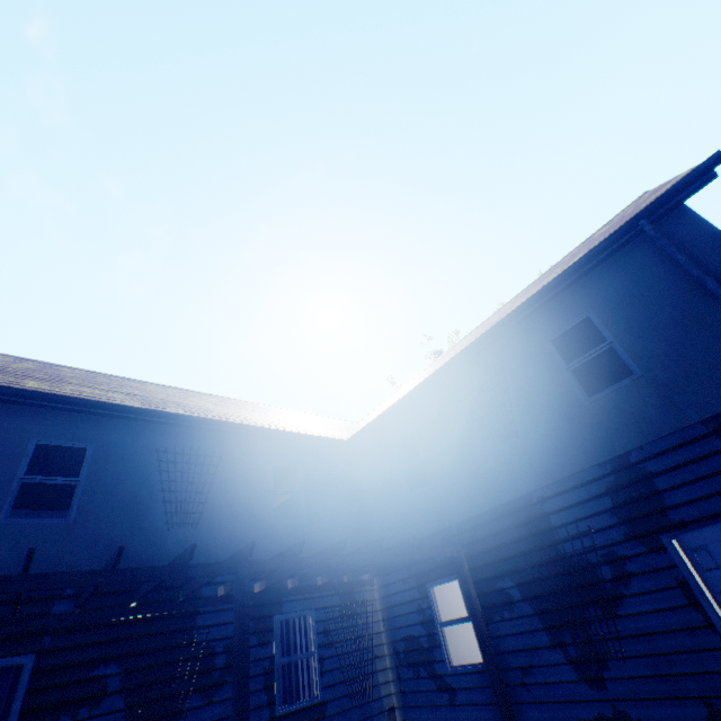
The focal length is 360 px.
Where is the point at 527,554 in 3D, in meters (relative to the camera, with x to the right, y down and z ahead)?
(3.15, 3.66, 6.79)

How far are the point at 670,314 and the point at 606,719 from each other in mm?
6288

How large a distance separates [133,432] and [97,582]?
477cm

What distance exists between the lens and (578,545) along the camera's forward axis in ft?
20.3

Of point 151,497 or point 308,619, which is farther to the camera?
point 308,619

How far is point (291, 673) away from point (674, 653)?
694cm

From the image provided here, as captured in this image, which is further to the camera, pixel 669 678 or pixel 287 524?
pixel 287 524

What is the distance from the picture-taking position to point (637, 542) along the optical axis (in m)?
5.58

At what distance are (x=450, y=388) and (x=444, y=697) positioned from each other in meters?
6.49

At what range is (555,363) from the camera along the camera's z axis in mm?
7277

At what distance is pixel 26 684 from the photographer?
535 cm

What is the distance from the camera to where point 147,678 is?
241 inches

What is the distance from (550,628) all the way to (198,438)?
831cm

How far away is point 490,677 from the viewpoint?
659 centimetres

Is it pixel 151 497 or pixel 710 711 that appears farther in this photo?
pixel 151 497

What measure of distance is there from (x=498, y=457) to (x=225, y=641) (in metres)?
6.59

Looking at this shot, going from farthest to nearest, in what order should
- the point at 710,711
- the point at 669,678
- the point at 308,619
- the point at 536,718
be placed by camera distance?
the point at 308,619 → the point at 536,718 → the point at 669,678 → the point at 710,711

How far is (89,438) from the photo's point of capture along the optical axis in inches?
302

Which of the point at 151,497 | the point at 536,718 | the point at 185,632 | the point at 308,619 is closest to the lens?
the point at 536,718

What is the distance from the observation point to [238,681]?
4.32 metres

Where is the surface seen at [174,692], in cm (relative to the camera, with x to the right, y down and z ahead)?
(-322, 574, 623)

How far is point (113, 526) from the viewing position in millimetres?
7047

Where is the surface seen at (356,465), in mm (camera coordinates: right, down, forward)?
(-126, 3358, 11492)
